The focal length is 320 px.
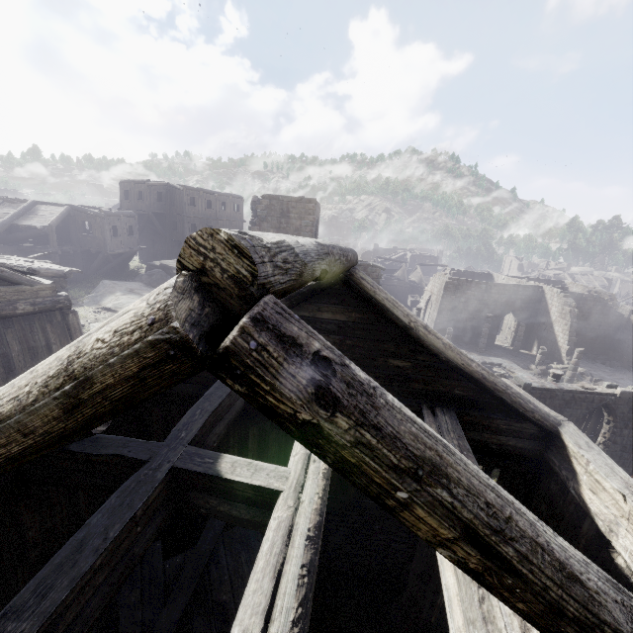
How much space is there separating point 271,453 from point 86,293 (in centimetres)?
2099

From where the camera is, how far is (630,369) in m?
31.1

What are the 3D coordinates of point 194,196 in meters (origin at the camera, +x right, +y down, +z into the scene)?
(-13.04, -12.83, 33.78)

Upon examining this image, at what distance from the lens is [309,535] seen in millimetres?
3475

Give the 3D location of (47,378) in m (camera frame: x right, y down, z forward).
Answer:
(-1.23, 0.28, 1.45)

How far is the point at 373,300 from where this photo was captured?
232 inches

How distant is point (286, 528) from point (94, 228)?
91.0 feet

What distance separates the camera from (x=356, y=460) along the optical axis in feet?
4.38

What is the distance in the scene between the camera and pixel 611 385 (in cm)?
1472

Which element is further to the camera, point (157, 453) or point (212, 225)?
point (212, 225)

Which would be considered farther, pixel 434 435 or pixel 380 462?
pixel 434 435

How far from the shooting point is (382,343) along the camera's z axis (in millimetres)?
6172

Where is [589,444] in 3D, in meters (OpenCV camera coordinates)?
(4.65, 2.18, 5.38)

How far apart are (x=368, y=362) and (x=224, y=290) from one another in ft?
16.8

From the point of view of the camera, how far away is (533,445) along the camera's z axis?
6.10 meters

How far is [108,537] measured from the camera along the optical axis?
10.6 ft

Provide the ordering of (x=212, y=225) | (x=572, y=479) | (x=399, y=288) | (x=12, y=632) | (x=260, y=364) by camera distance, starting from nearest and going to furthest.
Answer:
(x=260, y=364) → (x=12, y=632) → (x=572, y=479) → (x=212, y=225) → (x=399, y=288)

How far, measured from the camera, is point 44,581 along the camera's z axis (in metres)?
2.82

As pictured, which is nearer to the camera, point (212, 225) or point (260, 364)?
point (260, 364)

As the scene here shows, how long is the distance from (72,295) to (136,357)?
958 inches

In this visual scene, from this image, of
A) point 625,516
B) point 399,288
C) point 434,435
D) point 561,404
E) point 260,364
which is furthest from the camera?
point 399,288

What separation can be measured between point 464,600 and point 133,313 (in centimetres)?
415

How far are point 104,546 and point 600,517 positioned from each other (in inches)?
252
